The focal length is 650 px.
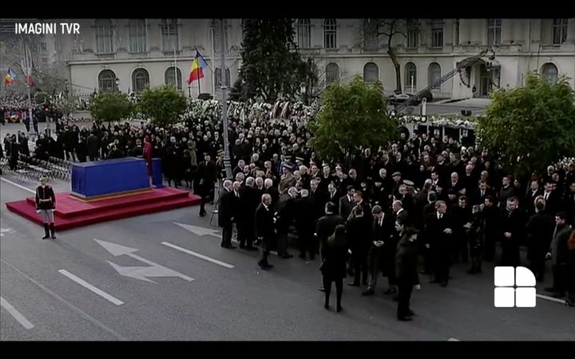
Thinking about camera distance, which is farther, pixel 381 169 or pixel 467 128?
pixel 467 128

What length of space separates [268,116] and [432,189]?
17260 mm

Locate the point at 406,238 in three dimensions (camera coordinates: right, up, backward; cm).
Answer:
(161, -81, -883)

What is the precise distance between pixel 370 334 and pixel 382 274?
7.61 feet

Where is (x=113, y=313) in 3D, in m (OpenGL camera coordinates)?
(-2.59, -2.01, -9.70)

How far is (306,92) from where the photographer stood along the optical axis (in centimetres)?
3553

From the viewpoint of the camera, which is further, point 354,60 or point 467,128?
point 354,60

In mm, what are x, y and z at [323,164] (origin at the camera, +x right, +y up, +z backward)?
(866, 360, -15844)

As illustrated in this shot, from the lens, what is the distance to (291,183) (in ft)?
44.3

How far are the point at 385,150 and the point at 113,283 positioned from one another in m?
8.48

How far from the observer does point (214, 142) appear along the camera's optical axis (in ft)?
70.9

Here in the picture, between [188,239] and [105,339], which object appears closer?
[105,339]

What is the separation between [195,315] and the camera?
9539 millimetres

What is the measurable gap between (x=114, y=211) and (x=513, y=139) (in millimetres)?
9548

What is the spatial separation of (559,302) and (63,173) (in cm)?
1685

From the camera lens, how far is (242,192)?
12766mm

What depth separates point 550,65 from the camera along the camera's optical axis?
37.3m

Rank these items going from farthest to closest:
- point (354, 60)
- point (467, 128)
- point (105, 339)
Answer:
point (354, 60), point (467, 128), point (105, 339)

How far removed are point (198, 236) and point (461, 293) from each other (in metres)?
6.17

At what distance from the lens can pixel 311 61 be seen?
37.3m

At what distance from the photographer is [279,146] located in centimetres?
1938

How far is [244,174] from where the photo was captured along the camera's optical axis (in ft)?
48.6

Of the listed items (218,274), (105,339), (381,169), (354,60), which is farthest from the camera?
(354,60)
